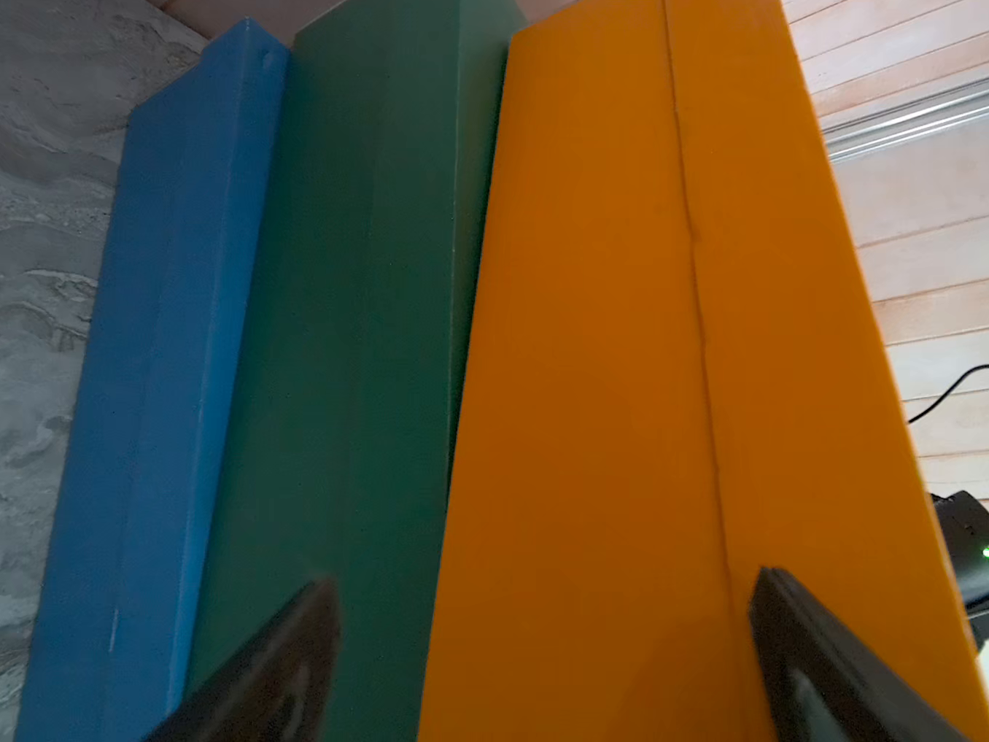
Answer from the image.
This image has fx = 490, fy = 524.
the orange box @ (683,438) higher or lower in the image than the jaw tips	higher
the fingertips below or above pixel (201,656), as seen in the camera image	above
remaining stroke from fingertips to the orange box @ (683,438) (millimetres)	32
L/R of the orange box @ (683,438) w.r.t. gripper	right
